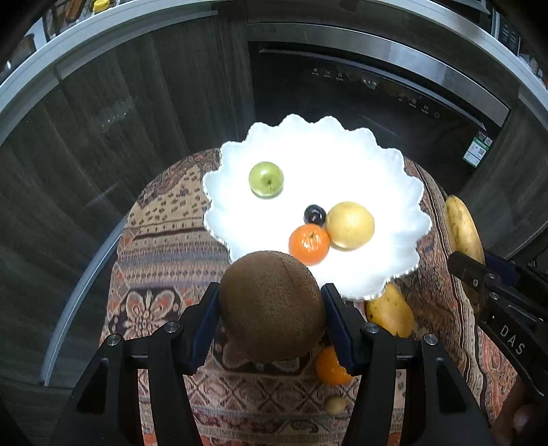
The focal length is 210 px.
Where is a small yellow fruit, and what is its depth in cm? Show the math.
Pixel: (349, 223)
Edges: (350, 201), (350, 249)
Span in pixels = 249 - 201 = 48 px
True span ≈ 5.4 cm
Distance from the camera = focal length · true span / span in pixels = 210 · 5.4 / 48 = 23.6 cm
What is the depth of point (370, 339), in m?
0.066
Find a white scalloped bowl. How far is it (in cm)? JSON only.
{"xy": [329, 164], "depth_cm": 31.1}
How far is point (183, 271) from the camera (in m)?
0.251
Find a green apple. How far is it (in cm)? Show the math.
Pixel: (265, 175)
Edges: (266, 161), (266, 197)
Span in pixels = 197 - 161 = 36 px
True span ≈ 4.8 cm
Distance from the camera = focal length · true span / span in pixels = 210 · 4.8 / 36 = 28.0 cm
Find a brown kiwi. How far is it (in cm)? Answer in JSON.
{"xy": [273, 312], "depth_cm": 8.8}
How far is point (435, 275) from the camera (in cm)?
22.6
